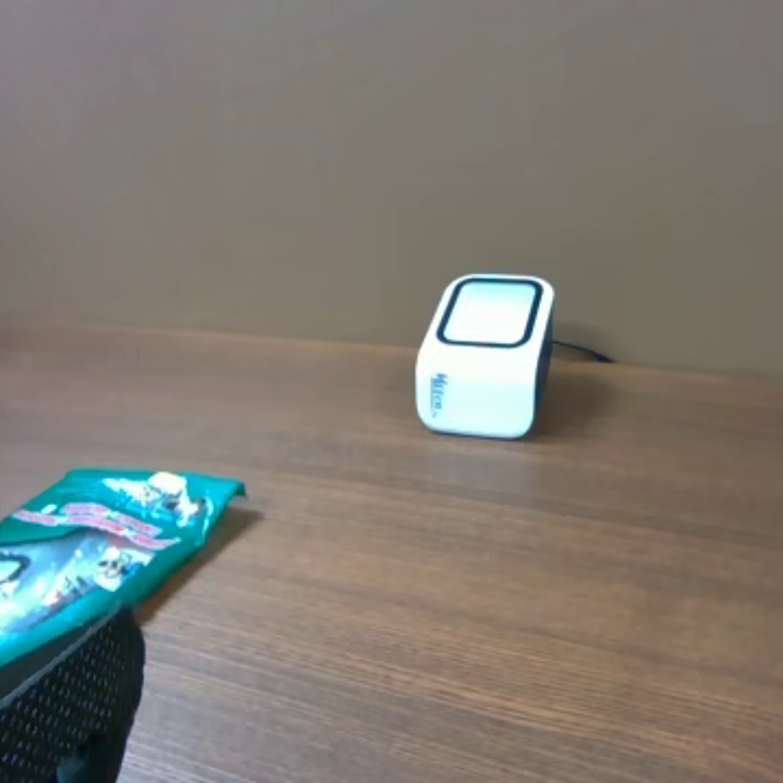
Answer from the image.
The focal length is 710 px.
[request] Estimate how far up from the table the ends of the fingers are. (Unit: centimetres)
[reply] about 18.7 cm
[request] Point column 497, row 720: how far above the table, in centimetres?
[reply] about 0.0 cm
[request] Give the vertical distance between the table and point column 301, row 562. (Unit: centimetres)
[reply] about 0.0 cm
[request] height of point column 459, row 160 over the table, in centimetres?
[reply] about 17.9 cm
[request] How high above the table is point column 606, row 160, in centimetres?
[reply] about 17.9 cm
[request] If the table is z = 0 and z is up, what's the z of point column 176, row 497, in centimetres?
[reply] about 2.0 cm
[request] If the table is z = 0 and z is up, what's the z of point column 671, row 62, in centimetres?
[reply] about 25.0 cm
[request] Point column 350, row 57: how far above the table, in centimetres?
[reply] about 26.4 cm
